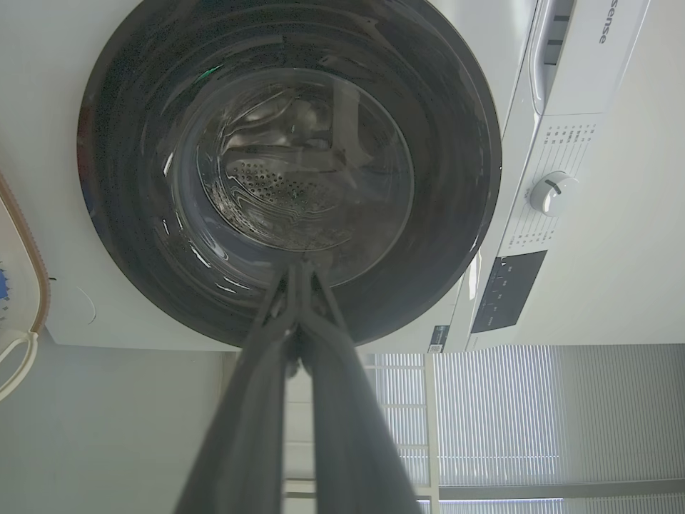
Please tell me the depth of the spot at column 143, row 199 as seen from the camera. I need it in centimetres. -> roughly 41.5 cm
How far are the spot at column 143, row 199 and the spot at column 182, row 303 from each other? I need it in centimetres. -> roughly 15.6 cm
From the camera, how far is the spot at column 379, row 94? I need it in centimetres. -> roughly 39.5 cm
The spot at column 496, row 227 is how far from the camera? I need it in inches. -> roughly 19.8 in
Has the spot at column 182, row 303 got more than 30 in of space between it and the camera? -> no
